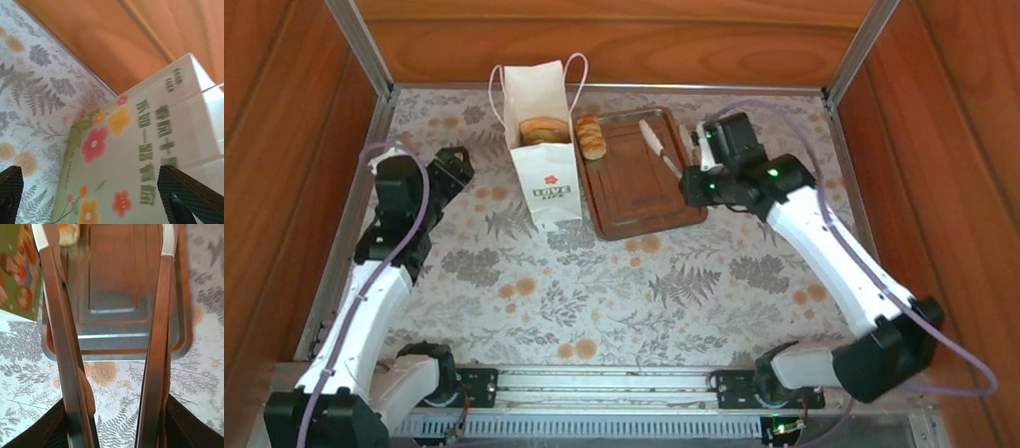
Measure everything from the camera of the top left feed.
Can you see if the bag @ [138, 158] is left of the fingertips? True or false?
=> False
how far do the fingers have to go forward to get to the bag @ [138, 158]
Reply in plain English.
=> To be level with the bag @ [138, 158], the gripper must still advance 94 millimeters.
